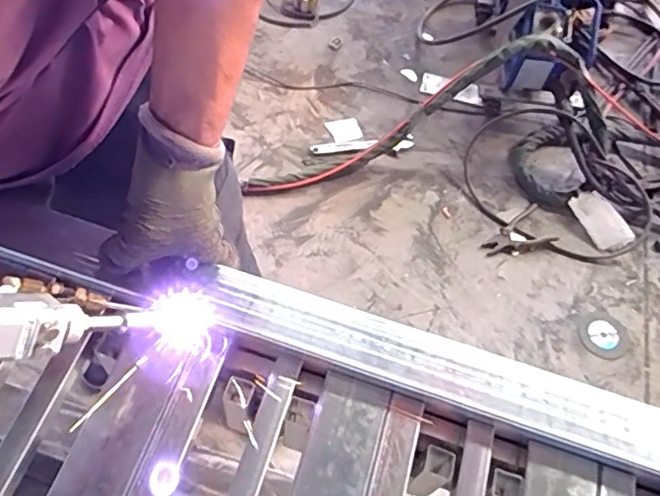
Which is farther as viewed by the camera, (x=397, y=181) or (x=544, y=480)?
(x=397, y=181)

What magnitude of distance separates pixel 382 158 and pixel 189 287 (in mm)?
1234

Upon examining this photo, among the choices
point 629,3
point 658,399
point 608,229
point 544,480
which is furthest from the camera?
point 629,3

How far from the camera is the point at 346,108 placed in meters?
1.70

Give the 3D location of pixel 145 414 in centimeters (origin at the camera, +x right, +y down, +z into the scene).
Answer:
(-13.9, 12.4, 43.5)

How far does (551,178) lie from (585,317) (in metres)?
0.41

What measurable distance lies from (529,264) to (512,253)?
51 mm

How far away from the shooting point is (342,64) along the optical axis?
1.80 meters

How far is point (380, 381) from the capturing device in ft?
1.53

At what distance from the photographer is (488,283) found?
58.08 inches

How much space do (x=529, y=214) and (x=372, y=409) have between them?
1.24m

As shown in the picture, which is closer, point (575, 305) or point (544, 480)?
point (544, 480)

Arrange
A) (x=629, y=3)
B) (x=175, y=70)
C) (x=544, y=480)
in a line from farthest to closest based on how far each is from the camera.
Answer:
(x=629, y=3) → (x=544, y=480) → (x=175, y=70)

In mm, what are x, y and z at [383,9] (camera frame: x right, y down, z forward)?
(174, -783, 1917)

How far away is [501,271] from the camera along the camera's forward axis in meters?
1.49

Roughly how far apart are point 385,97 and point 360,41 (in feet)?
0.79

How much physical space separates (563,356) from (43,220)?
123.1 cm

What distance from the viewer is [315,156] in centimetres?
160.3

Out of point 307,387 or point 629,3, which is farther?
point 629,3

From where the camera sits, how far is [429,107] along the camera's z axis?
1532 millimetres

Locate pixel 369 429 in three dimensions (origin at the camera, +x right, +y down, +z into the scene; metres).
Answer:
(0.029, 0.136, 0.448)

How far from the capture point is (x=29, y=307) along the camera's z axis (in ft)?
1.15

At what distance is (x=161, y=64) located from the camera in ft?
1.33
